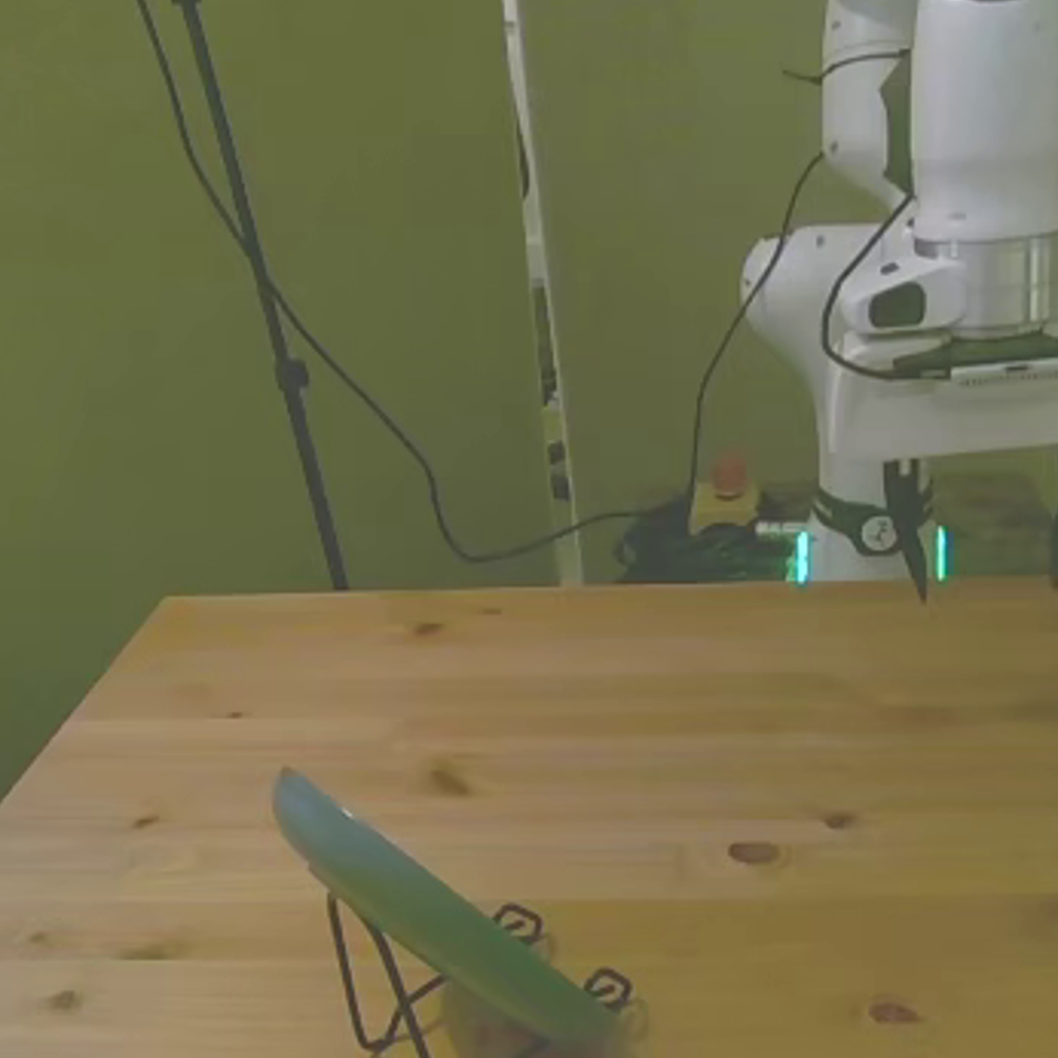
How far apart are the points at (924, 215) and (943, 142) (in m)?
0.043
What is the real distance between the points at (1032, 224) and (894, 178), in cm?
10.1
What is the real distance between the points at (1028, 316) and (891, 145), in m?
0.131
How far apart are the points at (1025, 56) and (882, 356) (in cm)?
16.3
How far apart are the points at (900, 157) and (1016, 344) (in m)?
0.126
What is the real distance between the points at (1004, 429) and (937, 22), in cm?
21.9
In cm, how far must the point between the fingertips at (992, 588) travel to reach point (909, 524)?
7.7
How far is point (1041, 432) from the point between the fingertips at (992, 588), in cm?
11.1
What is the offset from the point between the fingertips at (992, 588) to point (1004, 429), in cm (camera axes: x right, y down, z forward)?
-1.0, -8.9, -6.8
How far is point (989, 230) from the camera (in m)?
0.630
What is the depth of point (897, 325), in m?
0.662
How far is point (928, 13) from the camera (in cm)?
61.0
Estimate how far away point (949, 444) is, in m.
0.709
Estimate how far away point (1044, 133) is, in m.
0.608
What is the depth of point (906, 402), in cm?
69.7
